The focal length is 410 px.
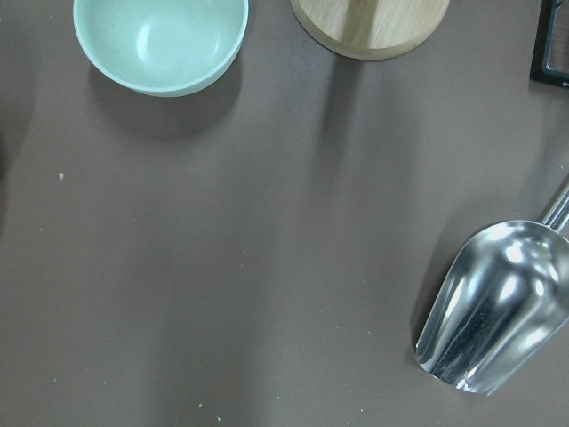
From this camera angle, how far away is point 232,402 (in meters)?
0.342

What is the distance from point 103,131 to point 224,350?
0.219 meters

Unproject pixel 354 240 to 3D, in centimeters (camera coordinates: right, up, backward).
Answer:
(5.9, -2.5, -35.5)

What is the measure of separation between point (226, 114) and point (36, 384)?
0.919 ft

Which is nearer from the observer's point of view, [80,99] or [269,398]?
[269,398]

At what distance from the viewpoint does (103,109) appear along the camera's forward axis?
365 mm

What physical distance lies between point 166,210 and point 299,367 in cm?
17.5

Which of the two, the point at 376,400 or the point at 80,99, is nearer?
the point at 376,400

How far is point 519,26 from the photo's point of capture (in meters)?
0.376

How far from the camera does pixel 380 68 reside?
371 mm

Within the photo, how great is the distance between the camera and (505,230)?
12.56 inches

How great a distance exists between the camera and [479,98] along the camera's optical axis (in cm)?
36.9

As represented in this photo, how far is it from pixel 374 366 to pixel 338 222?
0.408 feet

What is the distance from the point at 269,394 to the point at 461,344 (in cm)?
16.3

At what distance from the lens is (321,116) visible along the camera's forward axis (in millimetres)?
366

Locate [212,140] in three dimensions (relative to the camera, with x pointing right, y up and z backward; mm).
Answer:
(-65, 64, -363)

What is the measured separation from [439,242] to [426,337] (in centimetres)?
8.1

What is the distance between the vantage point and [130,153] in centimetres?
36.1

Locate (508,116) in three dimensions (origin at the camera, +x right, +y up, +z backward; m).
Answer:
(0.200, 0.085, -0.367)

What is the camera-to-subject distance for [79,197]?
14.07 inches

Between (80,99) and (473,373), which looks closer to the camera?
(473,373)
